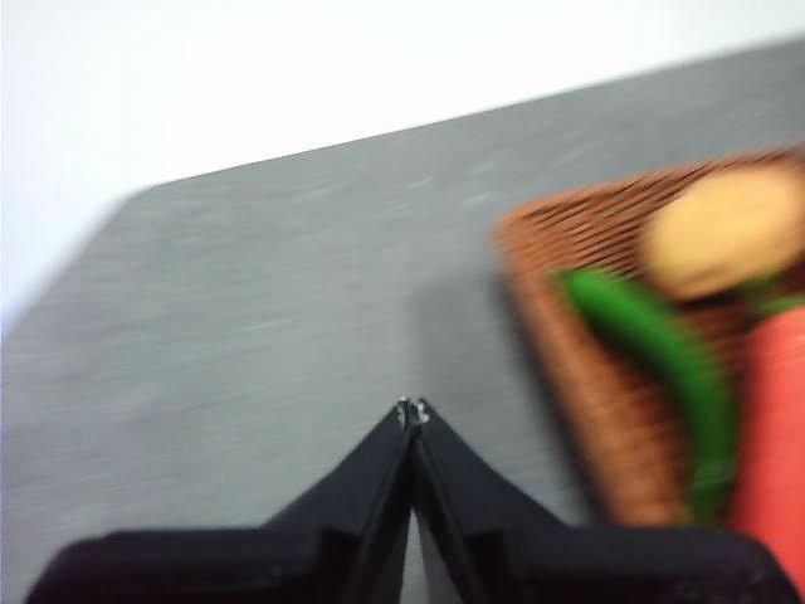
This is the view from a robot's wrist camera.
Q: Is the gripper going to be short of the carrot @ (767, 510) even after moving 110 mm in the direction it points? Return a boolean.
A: False
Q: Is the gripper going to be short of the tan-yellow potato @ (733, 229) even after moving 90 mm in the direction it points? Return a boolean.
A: True
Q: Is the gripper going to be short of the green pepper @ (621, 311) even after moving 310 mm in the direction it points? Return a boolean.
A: False
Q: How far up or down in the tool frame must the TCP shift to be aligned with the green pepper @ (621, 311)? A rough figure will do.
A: Go 3 cm down.
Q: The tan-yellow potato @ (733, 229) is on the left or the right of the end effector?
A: My answer: right.
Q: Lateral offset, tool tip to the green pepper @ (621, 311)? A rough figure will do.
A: Maybe 10 cm to the right.
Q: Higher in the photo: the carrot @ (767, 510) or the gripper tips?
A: The gripper tips are higher in the photo.
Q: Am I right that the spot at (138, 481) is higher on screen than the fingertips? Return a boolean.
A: False.
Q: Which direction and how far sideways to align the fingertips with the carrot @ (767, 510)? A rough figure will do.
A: Just about 13 cm to the right.
